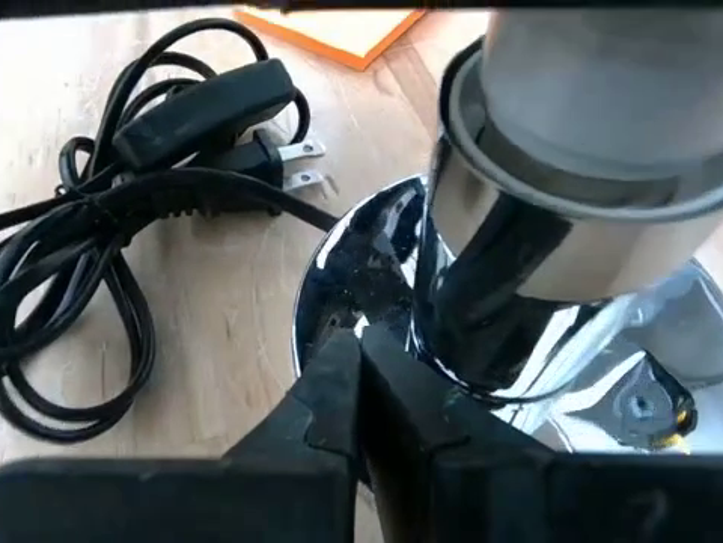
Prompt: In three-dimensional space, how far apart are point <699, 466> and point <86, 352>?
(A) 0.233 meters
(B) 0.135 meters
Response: B

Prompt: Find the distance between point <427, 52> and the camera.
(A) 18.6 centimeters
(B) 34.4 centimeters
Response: A

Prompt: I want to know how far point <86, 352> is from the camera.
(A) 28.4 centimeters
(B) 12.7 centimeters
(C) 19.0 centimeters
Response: B

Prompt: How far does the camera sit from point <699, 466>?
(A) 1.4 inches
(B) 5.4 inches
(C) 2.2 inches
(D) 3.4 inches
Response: A

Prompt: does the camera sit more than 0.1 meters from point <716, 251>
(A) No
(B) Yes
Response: B

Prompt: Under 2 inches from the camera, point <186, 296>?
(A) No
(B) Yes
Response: A

